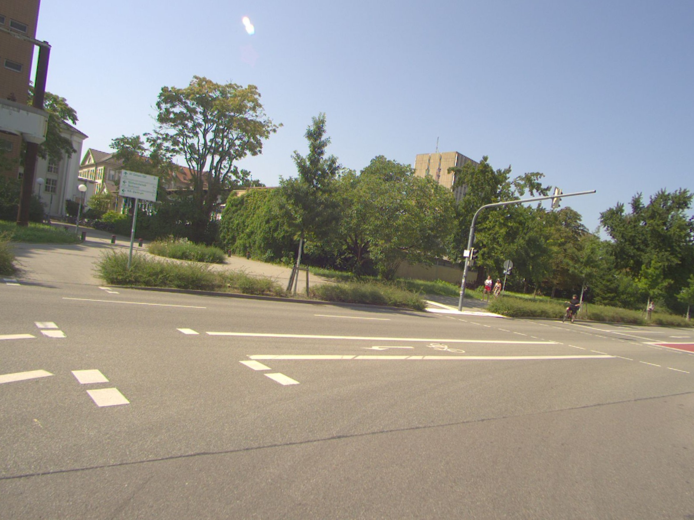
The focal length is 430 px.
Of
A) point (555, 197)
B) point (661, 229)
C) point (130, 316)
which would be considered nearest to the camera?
point (130, 316)

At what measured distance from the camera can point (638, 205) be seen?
6421 cm

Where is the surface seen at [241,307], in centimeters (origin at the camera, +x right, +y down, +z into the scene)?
(-292, 130, 1213)

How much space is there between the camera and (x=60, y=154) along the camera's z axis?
225ft

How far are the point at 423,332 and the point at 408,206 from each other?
40.9 feet

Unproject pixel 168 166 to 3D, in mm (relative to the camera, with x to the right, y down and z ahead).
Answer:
(-20471, -10316, 50809)

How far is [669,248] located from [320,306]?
210 ft

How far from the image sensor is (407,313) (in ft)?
56.5

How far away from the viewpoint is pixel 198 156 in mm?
46608

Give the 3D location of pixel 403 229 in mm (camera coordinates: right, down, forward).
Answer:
(3381, -1724, 25283)

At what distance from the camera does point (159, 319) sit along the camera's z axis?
8671 millimetres

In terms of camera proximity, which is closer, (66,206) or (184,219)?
(184,219)

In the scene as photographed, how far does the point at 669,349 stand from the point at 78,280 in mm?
21416

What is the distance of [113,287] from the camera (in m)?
12.9

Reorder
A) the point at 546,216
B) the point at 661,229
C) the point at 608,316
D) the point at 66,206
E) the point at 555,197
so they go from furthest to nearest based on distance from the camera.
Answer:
the point at 66,206
the point at 661,229
the point at 546,216
the point at 608,316
the point at 555,197

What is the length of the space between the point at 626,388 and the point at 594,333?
537 inches

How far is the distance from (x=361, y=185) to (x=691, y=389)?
1920cm

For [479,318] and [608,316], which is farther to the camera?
[608,316]

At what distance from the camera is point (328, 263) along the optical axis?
36404 millimetres

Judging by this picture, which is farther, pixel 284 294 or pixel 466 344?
pixel 284 294

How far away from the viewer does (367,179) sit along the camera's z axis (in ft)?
81.2

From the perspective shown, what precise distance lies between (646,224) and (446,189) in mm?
57763

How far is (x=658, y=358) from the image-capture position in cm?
1291
